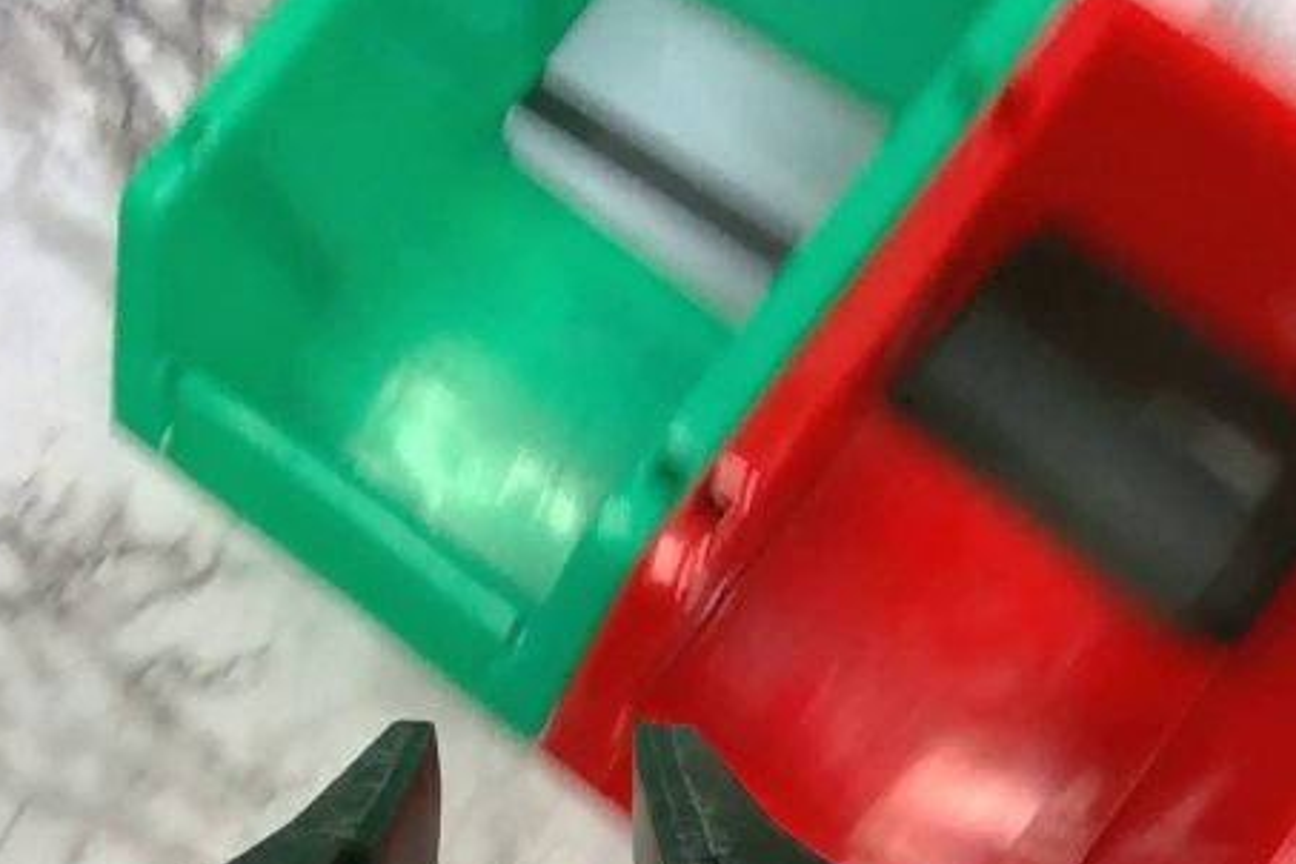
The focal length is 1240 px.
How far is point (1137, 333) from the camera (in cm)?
27.8
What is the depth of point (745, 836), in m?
0.104
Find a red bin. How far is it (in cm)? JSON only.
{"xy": [977, 730], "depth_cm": 27.7}
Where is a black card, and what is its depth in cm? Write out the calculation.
Location: (1128, 473)
Edges: (1052, 526), (1203, 335)
Apparent span = √((1203 − 1052)² + (526 − 335)²) = 243 px
Actual span ≈ 5.5 cm
Depth = focal length × actual span / apparent span = 1240 × 5.5 / 243 = 28.1 cm
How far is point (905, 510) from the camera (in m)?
0.285
